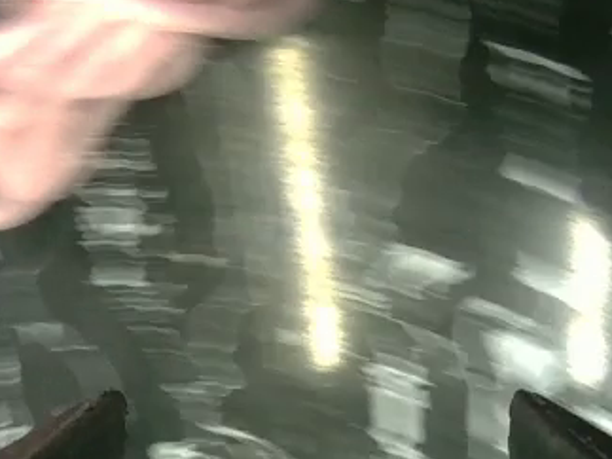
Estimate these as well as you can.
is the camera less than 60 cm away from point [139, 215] Yes
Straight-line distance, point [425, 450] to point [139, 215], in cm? Around 13.8 cm
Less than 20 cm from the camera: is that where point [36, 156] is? No
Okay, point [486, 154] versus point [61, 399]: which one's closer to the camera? Point [486, 154]
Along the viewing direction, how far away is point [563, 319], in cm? Around 23.9 cm
